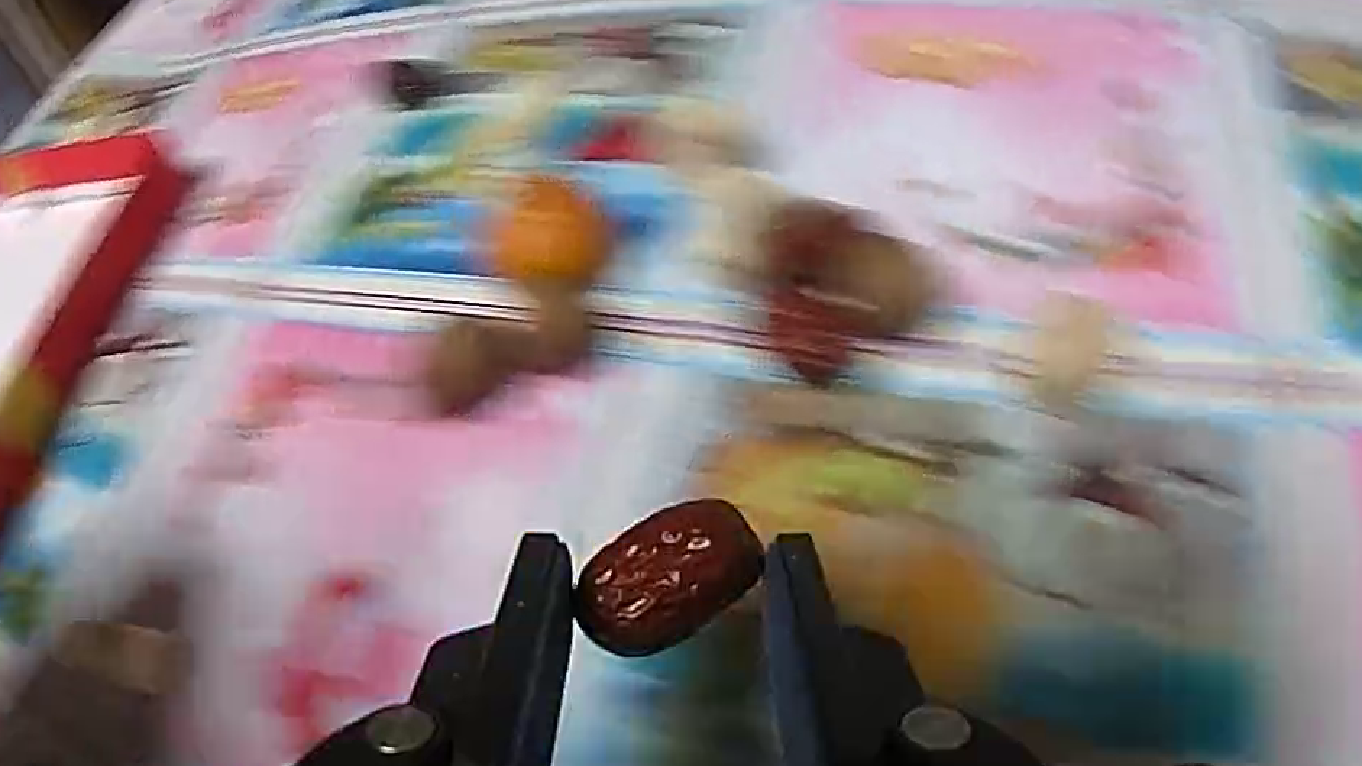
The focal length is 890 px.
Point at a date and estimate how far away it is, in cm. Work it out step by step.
Position in the image: (670, 592)
Endpoints: (632, 526), (701, 630)
Size in pixels = √((701 − 632)² + (630 − 526)²) = 125 px
True size ≈ 1.7 cm
Depth = focal length × true size / size in pixels = 890 × 1.7 / 125 = 12.1 cm
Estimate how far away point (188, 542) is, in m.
0.207
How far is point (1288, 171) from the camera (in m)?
0.193
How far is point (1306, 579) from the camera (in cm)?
13.3
